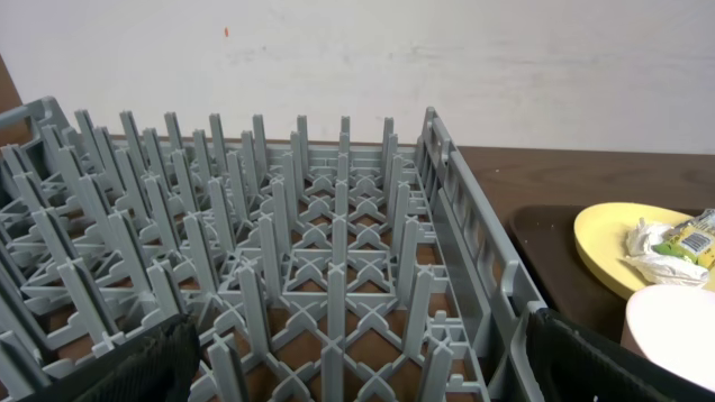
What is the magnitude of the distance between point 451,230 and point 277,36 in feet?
1.29

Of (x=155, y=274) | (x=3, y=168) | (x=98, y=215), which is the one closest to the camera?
(x=155, y=274)

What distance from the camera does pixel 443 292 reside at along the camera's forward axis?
32.5cm

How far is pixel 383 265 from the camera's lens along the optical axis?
33.5 cm

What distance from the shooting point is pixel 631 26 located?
1.702 feet

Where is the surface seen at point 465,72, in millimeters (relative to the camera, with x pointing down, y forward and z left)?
(-197, 556, -166)

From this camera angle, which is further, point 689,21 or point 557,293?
point 689,21

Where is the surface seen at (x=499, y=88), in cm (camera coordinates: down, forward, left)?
(-17.6, 56.7, -22.2)

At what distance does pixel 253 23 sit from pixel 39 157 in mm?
327

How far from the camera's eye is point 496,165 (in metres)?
0.56

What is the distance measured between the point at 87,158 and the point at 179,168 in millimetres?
189

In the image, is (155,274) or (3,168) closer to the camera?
(155,274)

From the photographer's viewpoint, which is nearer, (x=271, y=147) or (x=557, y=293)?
(x=557, y=293)

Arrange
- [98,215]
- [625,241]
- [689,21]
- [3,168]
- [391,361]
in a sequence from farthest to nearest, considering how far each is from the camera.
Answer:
1. [689,21]
2. [3,168]
3. [625,241]
4. [98,215]
5. [391,361]

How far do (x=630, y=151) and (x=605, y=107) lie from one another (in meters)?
0.10

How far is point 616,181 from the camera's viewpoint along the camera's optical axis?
0.53 meters

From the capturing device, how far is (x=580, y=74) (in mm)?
554

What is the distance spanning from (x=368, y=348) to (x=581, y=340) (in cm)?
21.8

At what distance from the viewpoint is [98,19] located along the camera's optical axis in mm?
527

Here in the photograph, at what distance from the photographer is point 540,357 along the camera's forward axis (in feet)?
0.27

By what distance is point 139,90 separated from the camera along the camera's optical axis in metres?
0.58

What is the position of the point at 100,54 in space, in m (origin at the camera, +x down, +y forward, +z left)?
(-0.223, 0.550, 0.390)

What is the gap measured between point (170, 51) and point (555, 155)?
2.062ft
